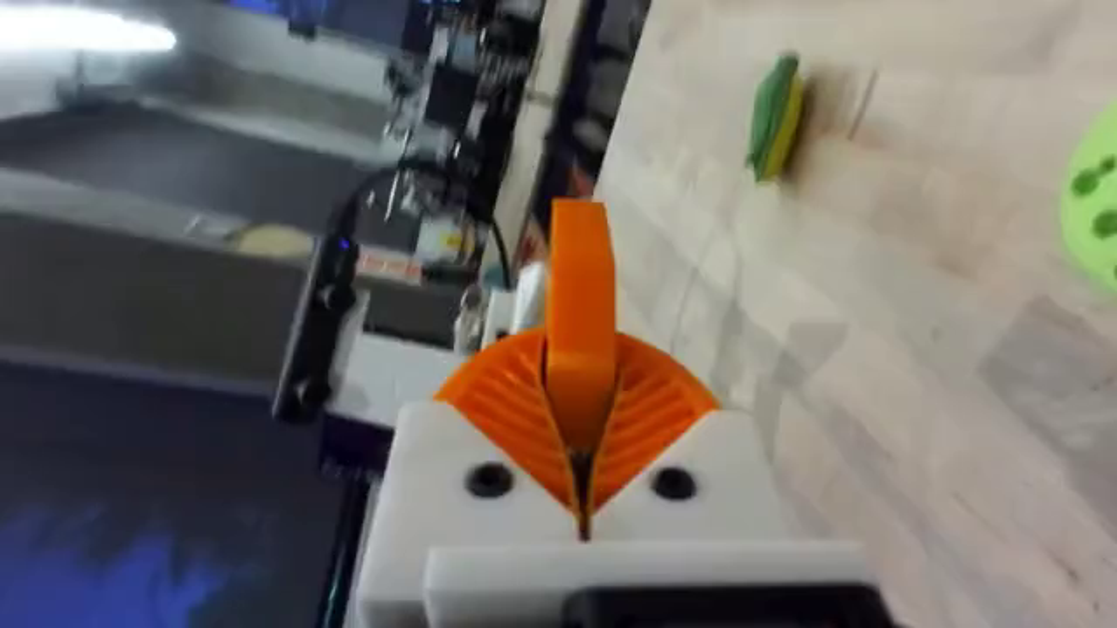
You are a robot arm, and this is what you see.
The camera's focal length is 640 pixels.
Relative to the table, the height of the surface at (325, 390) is 28 centimeters.
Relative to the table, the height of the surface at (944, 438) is 0 centimeters.
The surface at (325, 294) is 29 centimeters above the table.
